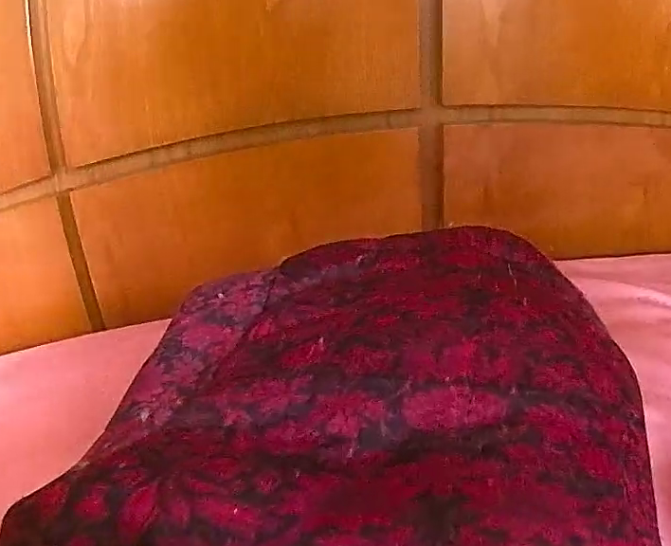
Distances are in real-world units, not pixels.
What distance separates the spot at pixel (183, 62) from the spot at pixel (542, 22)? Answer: Around 343 mm
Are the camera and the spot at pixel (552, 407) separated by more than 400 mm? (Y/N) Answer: N
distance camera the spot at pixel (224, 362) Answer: Around 217 mm
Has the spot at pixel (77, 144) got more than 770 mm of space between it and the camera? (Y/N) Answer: N
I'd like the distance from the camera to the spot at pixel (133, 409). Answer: Around 198 mm
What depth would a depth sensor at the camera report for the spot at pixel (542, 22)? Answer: Around 527 mm
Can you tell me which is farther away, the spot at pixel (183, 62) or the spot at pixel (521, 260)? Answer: The spot at pixel (183, 62)
